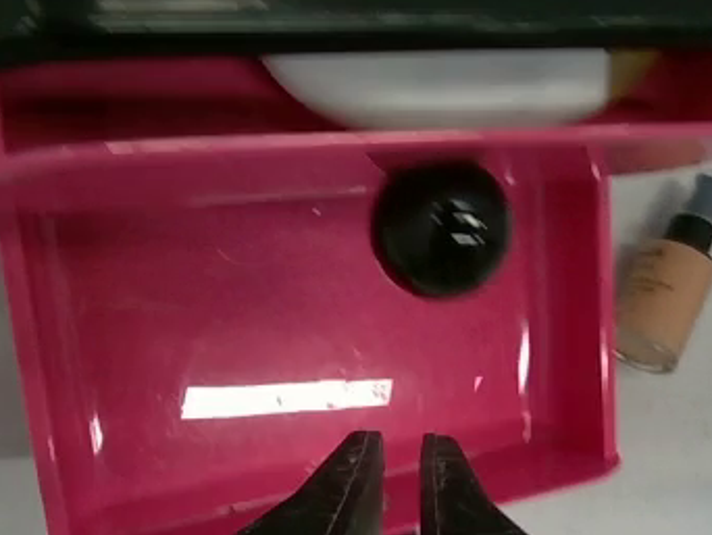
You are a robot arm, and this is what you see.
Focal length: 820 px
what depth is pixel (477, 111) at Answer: 16.3cm
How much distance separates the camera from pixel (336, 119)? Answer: 16.3cm
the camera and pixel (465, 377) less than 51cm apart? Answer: yep
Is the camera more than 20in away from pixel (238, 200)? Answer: nope
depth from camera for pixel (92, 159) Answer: 13.3cm
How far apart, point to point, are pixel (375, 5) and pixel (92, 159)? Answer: 5.2cm
